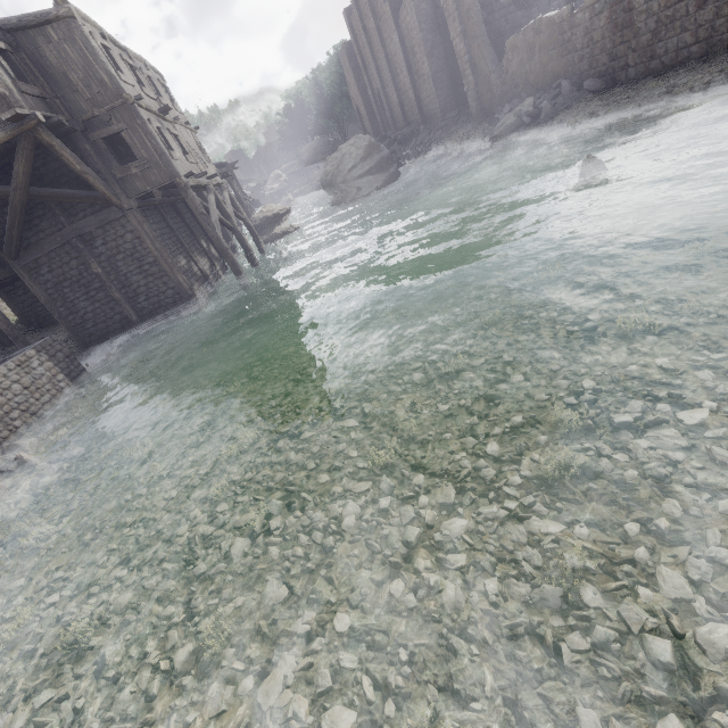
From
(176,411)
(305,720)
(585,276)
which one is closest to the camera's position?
(305,720)

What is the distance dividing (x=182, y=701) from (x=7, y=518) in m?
5.97

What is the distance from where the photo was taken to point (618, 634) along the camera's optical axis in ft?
7.88

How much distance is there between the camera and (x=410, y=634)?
9.46 ft

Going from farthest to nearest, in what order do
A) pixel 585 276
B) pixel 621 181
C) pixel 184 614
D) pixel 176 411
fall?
1. pixel 621 181
2. pixel 176 411
3. pixel 585 276
4. pixel 184 614

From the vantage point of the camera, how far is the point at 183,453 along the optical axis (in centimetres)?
641

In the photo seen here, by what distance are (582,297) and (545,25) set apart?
1824cm

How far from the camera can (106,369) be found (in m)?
12.4

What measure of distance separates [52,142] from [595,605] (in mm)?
16851

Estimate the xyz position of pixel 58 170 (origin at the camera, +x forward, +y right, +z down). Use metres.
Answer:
(13.16, -11.04, -7.01)

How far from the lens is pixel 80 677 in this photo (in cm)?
358

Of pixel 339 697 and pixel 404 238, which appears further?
pixel 404 238

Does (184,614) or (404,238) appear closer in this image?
(184,614)

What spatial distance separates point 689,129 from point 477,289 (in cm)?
769

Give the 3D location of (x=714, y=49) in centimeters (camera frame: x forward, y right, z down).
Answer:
(1141, 1100, -986)

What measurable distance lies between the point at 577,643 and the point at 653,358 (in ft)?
10.7

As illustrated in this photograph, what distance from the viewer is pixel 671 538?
276 cm

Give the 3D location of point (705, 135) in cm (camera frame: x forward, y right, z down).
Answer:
(860, 808, -539)

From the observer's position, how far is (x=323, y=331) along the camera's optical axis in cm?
880

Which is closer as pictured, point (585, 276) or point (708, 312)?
point (708, 312)

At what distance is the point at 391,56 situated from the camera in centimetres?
3284

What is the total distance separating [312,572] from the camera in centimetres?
363

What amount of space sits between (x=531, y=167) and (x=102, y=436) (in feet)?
51.3
